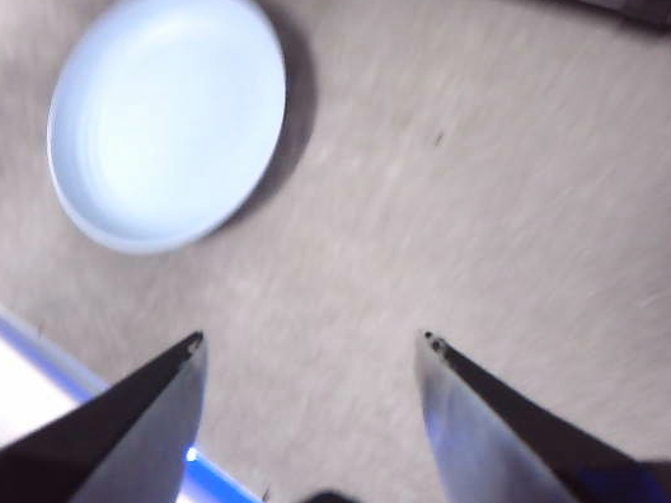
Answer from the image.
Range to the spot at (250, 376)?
37.7 centimeters.
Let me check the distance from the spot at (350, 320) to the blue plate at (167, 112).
21.3 centimeters.
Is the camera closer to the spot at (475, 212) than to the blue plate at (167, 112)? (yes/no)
Yes.
